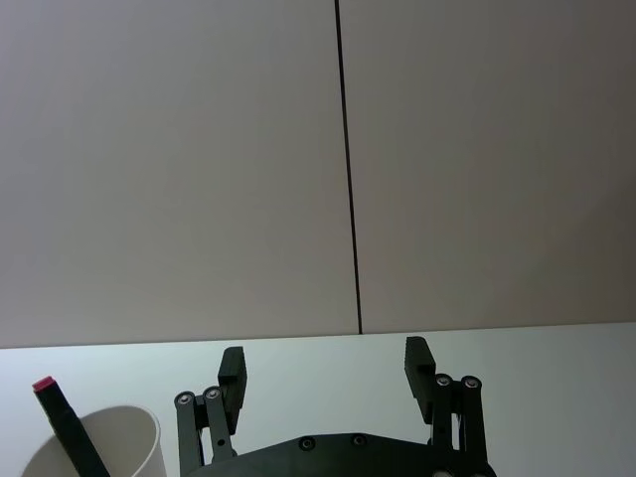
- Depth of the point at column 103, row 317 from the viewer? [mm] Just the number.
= 578
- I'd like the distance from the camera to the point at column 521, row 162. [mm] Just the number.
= 434
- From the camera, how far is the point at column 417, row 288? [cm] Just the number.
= 51.5
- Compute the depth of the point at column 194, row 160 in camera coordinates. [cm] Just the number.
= 46.9
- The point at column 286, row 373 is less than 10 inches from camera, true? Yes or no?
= no
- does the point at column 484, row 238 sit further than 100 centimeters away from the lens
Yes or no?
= no
